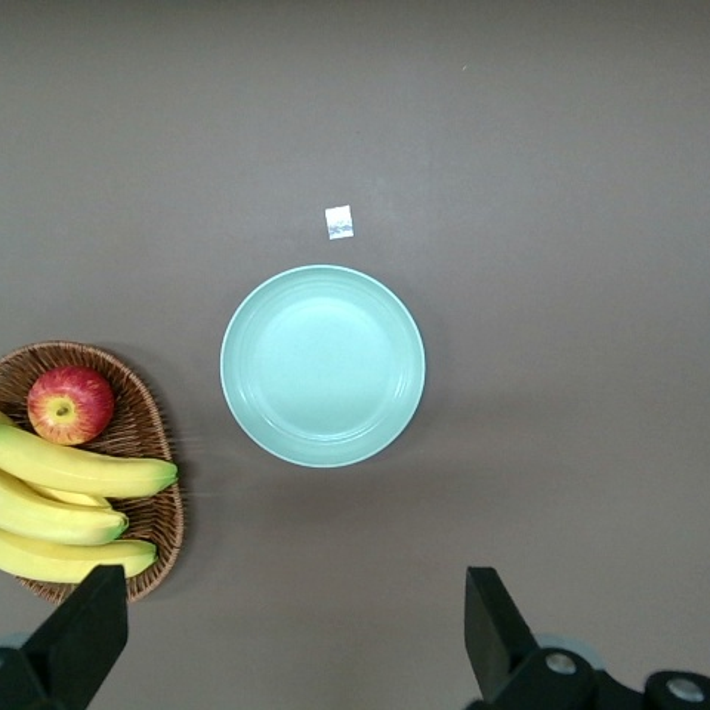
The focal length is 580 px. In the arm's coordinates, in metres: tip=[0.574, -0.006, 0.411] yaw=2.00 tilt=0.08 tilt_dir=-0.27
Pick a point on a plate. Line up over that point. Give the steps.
Plate: pixel (321, 346)
Where the gripper would land: (344, 363)
Offset right in the picture ≈ -0.023 m
Offset up in the picture ≈ 0.017 m
Picture right, in the arm's axes = (cos(yaw), sin(yaw)) = (cos(2.00), sin(2.00)) = (-0.416, 0.909)
Picture up, in the arm's axes = (-sin(yaw), cos(yaw)) = (-0.909, -0.416)
Move = offset right · picture right + offset up · picture up = -0.023 · (-0.416, 0.909) + 0.017 · (-0.909, -0.416) = (-0.006, -0.028) m
Target = tip + move = (0.574, -0.006) + (-0.006, -0.028) = (0.568, -0.034) m
Distance to move = √((-0.006)² + (-0.028)²) = 0.029 m
Lined up to begin with (within 0.02 m)? 0.029 ≥ 0.02, so no
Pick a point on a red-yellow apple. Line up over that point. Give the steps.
Red-yellow apple: pixel (71, 400)
Where the gripper would land: (344, 363)
Offset right in the picture ≈ -0.250 m
Offset up in the picture ≈ -0.022 m
Picture right, in the arm's axes = (cos(yaw), sin(yaw)) = (cos(2.00), sin(2.00)) = (-0.416, 0.909)
Picture up, in the arm's axes = (-sin(yaw), cos(yaw)) = (-0.909, -0.416)
Move = offset right · picture right + offset up · picture up = -0.250 · (-0.416, 0.909) + (-0.022) · (-0.909, -0.416) = (0.124, -0.218) m
Target = tip + move = (0.574, -0.006) + (0.124, -0.218) = (0.698, -0.224) m
Distance to move = √(0.124² + (-0.218)²) = 0.251 m
Lined up to begin with (within 0.02 m)? 0.251 ≥ 0.02, so no
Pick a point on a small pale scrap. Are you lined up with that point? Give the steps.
Small pale scrap: pixel (337, 215)
Where the gripper would land: (344, 363)
Offset right in the picture ≈ -0.006 m
Offset up in the picture ≈ 0.146 m
Picture right, in the arm's axes = (cos(yaw), sin(yaw)) = (cos(2.00), sin(2.00)) = (-0.416, 0.909)
Picture up, in the arm's axes = (-sin(yaw), cos(yaw)) = (-0.909, -0.416)
Move = offset right · picture right + offset up · picture up = -0.006 · (-0.416, 0.909) + 0.146 · (-0.909, -0.416) = (-0.130, -0.066) m
Target = tip + move = (0.574, -0.006) + (-0.130, -0.066) = (0.444, -0.072) m
Distance to move = √((-0.130)² + (-0.066)²) = 0.146 m
Lined up (within 0.02 m)? 0.146 ≥ 0.02, so no
